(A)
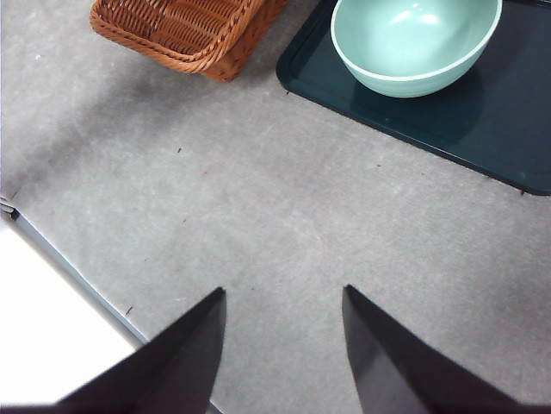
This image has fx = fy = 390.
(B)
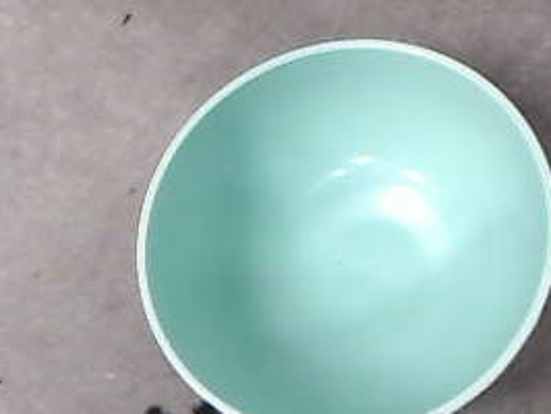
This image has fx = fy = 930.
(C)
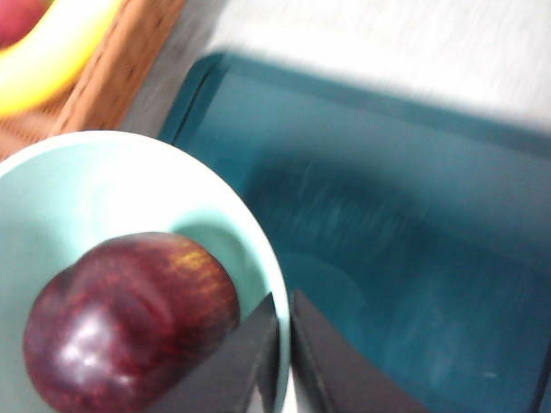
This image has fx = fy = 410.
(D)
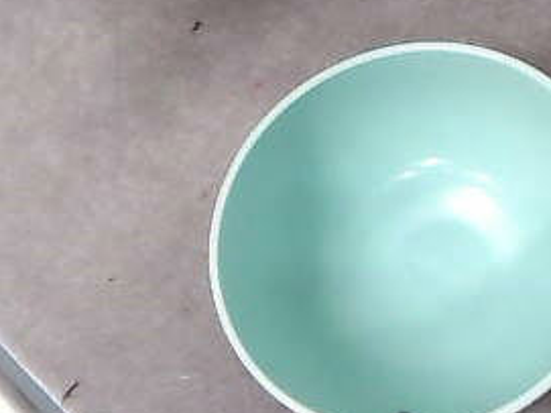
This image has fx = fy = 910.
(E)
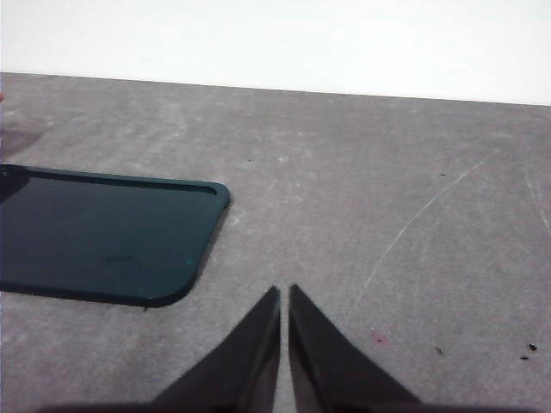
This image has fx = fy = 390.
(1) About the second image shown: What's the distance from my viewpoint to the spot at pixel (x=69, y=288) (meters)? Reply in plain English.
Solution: The scene depth at the spot at pixel (x=69, y=288) is 0.347 metres.
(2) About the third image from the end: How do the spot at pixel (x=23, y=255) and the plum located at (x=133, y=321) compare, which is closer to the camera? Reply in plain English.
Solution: Of the spot at pixel (x=23, y=255) and the plum located at (x=133, y=321), the one in front from the camera's view is the plum located at (x=133, y=321).
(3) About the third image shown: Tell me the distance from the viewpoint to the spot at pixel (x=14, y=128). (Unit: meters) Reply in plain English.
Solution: The depth of the spot at pixel (x=14, y=128) is 0.311 metres.
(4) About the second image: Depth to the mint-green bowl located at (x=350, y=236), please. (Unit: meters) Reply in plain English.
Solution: The z-distance from the camera to the mint-green bowl located at (x=350, y=236) is 0.323 metres.
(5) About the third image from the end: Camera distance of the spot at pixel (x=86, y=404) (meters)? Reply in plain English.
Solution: Along the camera's viewing axis, the spot at pixel (x=86, y=404) is 0.102 metres out.
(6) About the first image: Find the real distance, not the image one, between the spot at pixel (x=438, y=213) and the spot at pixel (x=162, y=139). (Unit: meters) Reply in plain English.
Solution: The distance from the spot at pixel (x=438, y=213) to the spot at pixel (x=162, y=139) is 0.274 metres.
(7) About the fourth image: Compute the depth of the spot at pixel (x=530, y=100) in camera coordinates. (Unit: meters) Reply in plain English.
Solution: The camera is separated from the spot at pixel (x=530, y=100) by 0.277 metres.
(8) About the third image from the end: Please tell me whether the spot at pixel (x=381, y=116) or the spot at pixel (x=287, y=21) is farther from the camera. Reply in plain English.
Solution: Between the spot at pixel (x=381, y=116) and the spot at pixel (x=287, y=21), the object deeper in the scene is the spot at pixel (x=287, y=21).
